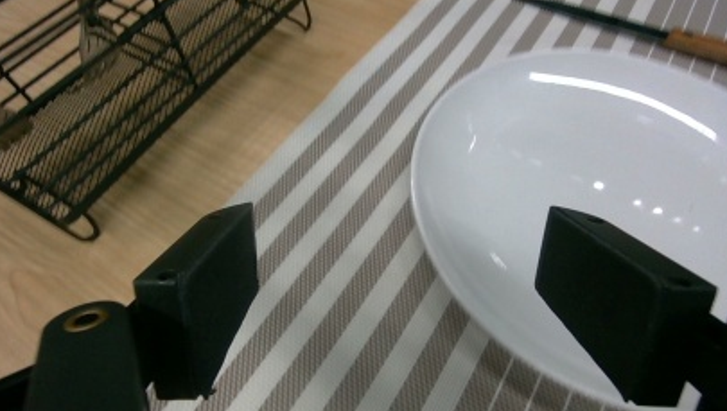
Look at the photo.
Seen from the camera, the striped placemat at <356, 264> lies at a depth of 19.4 cm.
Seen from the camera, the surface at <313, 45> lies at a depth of 28.0 cm.
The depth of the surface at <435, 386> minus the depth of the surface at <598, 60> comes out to -7.4 cm.
